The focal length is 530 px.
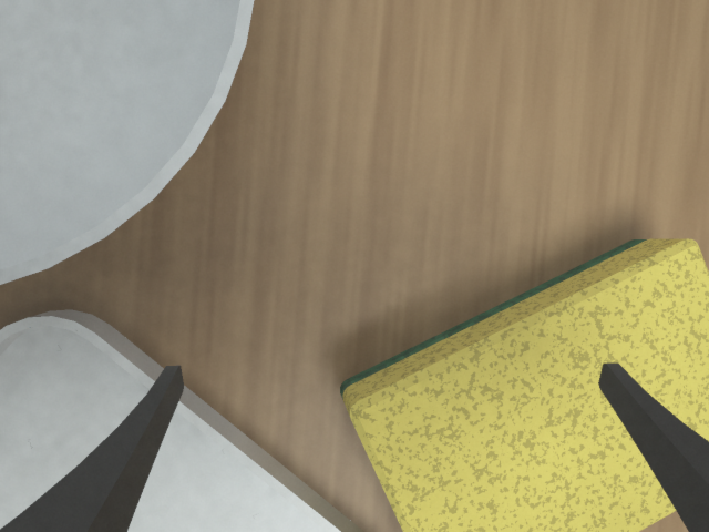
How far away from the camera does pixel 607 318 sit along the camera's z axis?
14.1 cm

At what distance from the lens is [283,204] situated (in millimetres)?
153

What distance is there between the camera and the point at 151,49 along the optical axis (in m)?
0.138

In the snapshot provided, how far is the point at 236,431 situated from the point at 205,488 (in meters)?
0.018

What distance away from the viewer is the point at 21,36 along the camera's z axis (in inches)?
5.41

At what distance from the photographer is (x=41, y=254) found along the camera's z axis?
116 millimetres

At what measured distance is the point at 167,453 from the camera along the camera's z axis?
148mm

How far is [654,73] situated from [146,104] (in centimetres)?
15.3

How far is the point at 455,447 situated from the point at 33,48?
151mm

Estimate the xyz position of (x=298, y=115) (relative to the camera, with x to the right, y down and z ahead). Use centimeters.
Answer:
(-1.6, -4.3, 15.2)

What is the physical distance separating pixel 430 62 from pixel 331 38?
0.030 metres

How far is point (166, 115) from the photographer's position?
130 millimetres

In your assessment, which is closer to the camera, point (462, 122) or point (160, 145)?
point (160, 145)

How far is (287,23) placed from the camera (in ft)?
0.495

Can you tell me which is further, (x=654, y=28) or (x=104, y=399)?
(x=654, y=28)

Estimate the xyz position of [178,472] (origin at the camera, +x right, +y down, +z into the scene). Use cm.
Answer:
(-4.9, 5.8, 14.9)

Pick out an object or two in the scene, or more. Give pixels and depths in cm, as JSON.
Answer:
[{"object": "sponge", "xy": [537, 403], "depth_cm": 14.0}]
